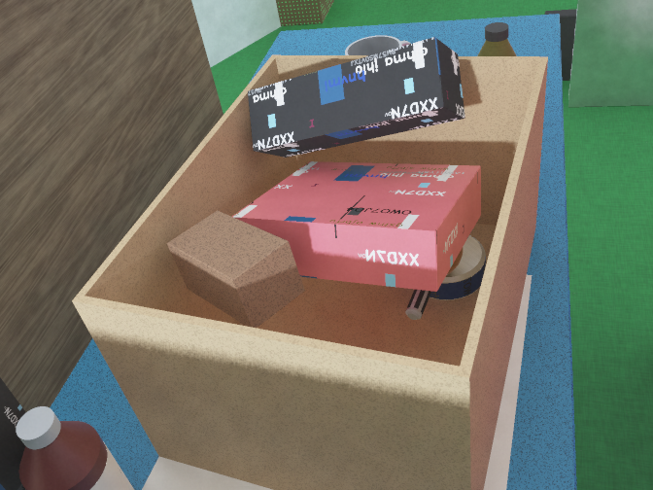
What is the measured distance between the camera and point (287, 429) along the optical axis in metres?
0.522

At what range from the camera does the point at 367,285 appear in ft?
2.560

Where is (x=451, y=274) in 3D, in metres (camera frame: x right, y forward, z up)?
(0.133, 0.725, -0.032)

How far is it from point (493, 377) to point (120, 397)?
39.6cm

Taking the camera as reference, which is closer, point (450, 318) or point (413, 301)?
point (413, 301)

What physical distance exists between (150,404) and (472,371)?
300 mm

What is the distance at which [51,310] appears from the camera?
0.988 metres

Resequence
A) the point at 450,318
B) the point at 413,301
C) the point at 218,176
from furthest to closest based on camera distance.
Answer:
the point at 450,318 → the point at 218,176 → the point at 413,301

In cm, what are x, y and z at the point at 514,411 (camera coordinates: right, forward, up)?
(17.4, 63.4, -15.4)

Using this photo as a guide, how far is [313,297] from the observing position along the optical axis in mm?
777

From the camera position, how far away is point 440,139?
0.769 metres

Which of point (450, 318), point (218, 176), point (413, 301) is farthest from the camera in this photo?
point (450, 318)

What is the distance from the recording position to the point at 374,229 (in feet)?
1.787

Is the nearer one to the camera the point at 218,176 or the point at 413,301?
the point at 413,301

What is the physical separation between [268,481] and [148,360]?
0.546ft

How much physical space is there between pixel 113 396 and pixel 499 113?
51.2 centimetres

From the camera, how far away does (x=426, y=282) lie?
54.5cm

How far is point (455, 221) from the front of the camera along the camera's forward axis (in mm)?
583

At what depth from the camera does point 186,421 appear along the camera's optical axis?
1.889ft

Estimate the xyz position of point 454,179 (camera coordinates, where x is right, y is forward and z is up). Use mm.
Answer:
(119, 637, 61)

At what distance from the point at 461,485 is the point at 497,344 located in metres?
0.113

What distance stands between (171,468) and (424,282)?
306mm
